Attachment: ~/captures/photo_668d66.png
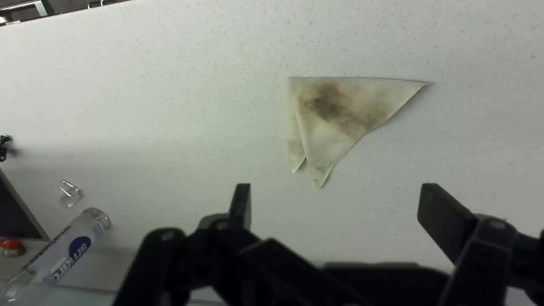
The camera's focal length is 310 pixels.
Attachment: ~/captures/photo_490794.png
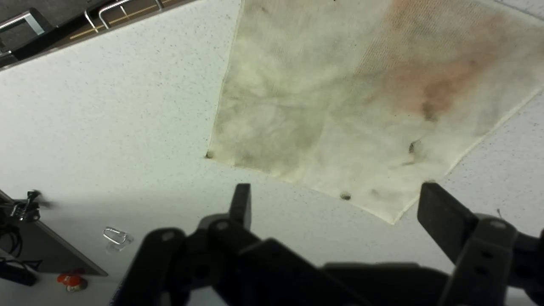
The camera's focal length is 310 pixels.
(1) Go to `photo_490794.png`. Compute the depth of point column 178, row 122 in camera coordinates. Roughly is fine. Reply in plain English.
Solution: That's 419 mm.
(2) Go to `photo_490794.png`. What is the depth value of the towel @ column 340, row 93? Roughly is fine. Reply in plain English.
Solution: Close to 339 mm.
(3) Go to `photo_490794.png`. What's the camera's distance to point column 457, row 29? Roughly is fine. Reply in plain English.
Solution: The depth is 273 mm.
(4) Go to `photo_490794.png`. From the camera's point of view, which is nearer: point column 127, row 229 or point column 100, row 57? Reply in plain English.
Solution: Point column 100, row 57, it seems.
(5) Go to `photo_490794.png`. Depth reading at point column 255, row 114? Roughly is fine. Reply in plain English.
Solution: 382 mm from the camera.
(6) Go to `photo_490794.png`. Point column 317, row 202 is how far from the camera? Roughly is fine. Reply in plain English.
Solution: Close to 471 mm.
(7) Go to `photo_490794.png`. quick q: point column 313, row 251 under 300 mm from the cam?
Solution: No.
